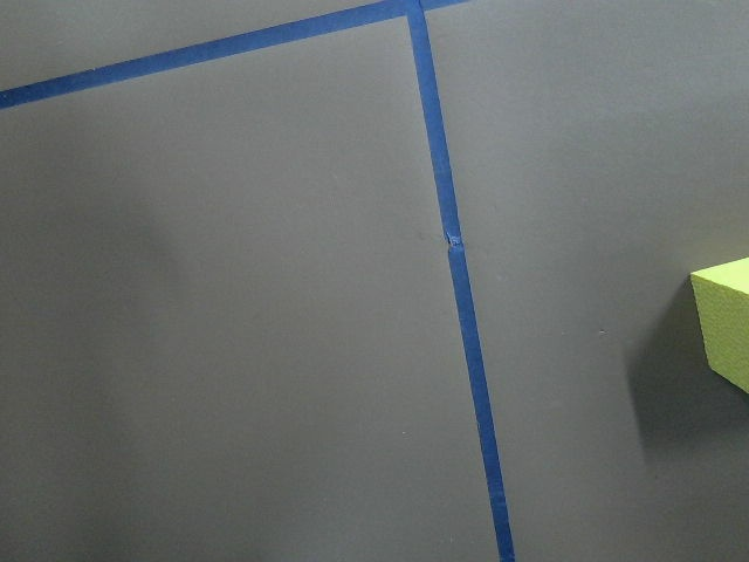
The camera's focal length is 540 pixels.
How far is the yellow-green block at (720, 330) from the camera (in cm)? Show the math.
Actual size ≈ 6.2 cm
Edges: (720, 265), (720, 374)
Apparent size = 374 - 265 = 109 px
Depth = focal length × actual size / apparent size = 540 × 6.2 / 109 = 30.7 cm
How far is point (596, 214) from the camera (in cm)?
31.2
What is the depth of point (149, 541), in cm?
36.7
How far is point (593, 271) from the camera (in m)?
0.318
